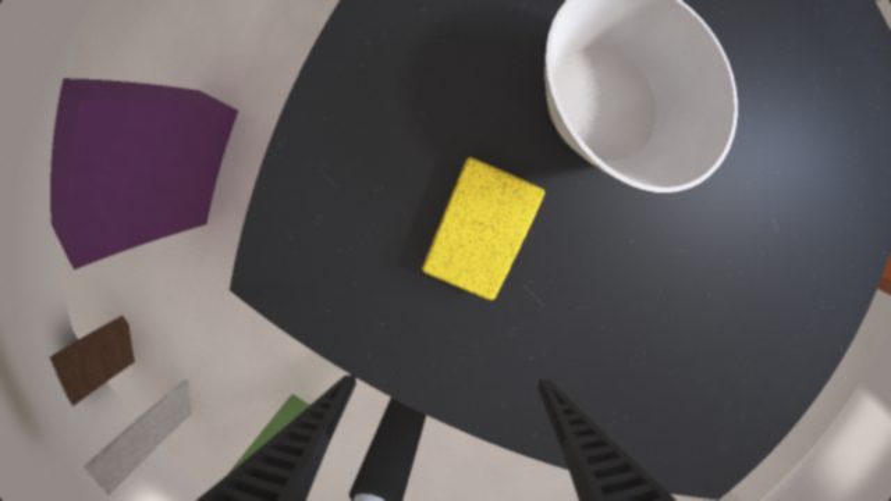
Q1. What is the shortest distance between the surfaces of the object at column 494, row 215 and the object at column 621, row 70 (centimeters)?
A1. Approx. 4.0 cm.

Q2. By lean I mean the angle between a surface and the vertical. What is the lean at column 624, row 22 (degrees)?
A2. Approx. 11 deg.

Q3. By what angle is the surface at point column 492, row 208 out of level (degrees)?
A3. Approx. 0 deg.

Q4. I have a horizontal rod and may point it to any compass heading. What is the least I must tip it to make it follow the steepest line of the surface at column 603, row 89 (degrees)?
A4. Approx. 0 deg.

